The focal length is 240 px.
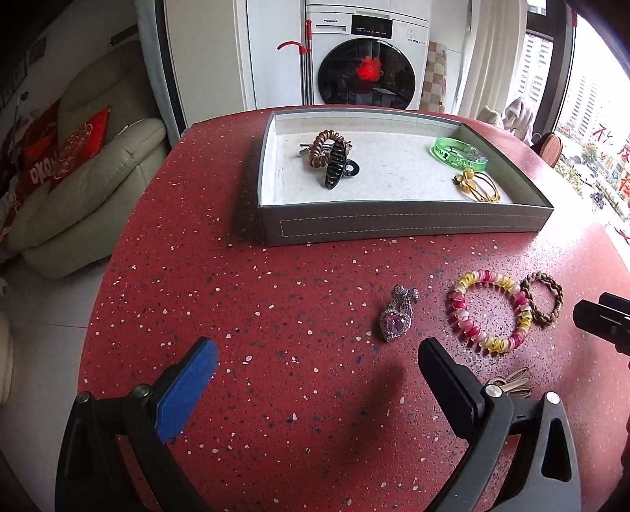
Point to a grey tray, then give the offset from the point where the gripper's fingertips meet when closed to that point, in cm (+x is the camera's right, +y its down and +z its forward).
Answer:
(405, 228), offset (6.4, -6.4, 3.7)

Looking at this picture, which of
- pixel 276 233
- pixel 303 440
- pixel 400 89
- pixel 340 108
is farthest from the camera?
pixel 400 89

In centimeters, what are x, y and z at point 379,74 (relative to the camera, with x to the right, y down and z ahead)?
(29.9, -94.8, 87.2)

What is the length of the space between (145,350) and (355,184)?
21.5cm

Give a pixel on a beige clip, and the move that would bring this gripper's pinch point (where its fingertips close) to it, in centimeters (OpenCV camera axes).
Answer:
(512, 384), offset (12.1, 3.7, -2.8)

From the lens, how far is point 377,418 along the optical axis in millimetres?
104

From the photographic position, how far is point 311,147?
0.230 meters

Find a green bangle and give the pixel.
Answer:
(458, 151)

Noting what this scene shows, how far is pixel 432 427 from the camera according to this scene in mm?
98

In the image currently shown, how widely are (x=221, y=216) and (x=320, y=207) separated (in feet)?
0.328

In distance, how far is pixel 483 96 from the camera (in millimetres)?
746

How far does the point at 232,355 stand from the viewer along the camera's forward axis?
126 millimetres

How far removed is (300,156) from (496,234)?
216 millimetres

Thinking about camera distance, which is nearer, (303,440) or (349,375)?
(303,440)

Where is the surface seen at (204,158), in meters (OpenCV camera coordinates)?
(-0.147, -0.144, 0.269)

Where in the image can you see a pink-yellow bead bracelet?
(490, 309)

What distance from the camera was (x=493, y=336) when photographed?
0.125 metres

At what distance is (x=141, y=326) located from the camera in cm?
13.5

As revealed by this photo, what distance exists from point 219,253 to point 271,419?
121 mm

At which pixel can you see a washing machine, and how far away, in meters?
(365, 71), 0.862 meters

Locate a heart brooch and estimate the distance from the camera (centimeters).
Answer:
(398, 315), 12.9 centimeters

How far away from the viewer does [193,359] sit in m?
0.086

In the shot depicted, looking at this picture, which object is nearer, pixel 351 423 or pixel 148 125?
pixel 351 423
